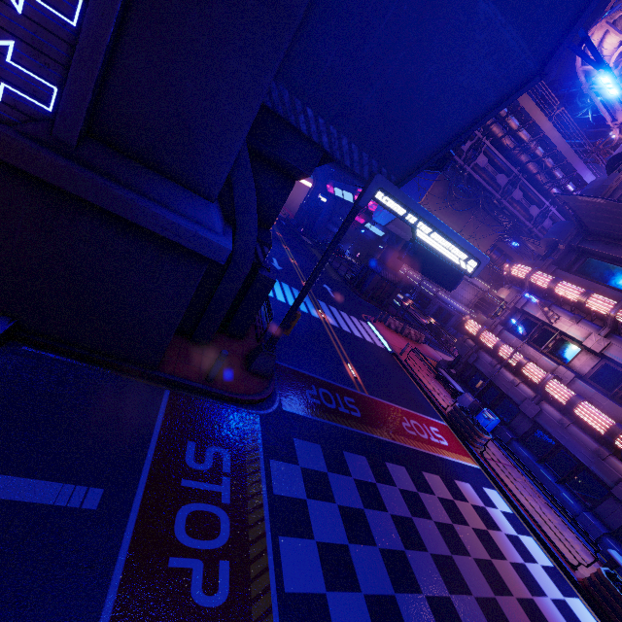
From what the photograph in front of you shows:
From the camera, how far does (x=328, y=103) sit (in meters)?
8.58

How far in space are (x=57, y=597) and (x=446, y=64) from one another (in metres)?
11.9

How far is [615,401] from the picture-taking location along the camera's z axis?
578 inches

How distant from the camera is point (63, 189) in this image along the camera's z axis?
5699 mm

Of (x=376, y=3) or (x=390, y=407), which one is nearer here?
(x=376, y=3)

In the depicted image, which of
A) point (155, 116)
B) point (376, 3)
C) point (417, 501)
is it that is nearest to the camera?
point (155, 116)

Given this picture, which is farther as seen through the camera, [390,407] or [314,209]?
[314,209]

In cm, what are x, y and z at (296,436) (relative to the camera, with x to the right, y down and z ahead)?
(-42, 373, 922)

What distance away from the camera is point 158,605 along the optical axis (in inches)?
178

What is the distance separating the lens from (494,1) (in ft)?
20.3

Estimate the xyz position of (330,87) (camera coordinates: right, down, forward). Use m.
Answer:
(0.53, -5.89, 8.21)

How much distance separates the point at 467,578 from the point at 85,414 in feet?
33.4

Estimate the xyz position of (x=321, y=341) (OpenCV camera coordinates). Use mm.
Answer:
(549, 1647, 16734)

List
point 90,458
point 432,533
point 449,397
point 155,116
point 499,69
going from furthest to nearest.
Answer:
point 449,397
point 432,533
point 499,69
point 155,116
point 90,458

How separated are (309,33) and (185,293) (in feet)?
22.1

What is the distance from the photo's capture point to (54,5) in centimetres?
510

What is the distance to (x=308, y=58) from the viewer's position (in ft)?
25.3

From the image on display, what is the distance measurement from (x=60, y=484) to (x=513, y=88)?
40.2 feet

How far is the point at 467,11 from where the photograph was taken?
6.33 meters

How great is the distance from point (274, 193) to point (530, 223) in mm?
27896

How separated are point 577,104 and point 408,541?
255 feet

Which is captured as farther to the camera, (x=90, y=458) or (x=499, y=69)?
(x=499, y=69)

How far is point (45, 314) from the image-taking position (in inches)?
271
